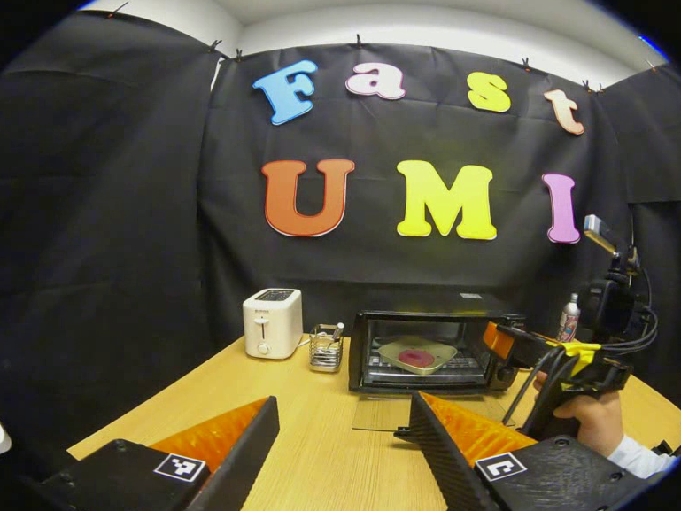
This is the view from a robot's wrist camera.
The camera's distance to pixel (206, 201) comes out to 89.7 cm.
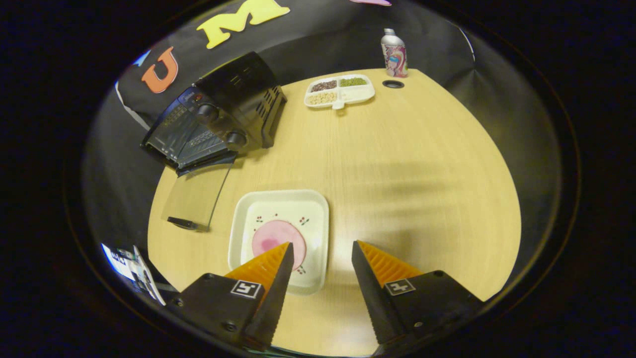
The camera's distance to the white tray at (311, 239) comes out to 18.9 cm.
